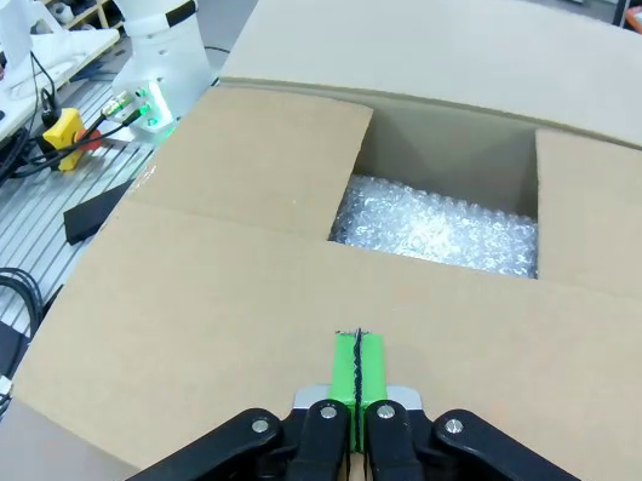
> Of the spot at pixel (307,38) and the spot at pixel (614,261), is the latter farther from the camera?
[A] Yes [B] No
[B]
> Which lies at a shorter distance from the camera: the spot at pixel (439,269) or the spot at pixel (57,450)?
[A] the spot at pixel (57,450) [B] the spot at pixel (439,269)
[B]
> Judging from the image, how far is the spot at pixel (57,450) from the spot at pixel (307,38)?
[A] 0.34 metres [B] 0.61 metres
[A]
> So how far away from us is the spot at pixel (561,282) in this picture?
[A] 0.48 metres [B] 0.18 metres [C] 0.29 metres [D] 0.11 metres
[B]
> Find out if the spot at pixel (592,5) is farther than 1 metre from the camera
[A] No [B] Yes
[B]
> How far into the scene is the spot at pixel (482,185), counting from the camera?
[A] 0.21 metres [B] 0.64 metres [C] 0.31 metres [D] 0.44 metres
[C]
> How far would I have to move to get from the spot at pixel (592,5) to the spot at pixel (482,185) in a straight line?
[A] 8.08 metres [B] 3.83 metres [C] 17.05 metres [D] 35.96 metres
[B]
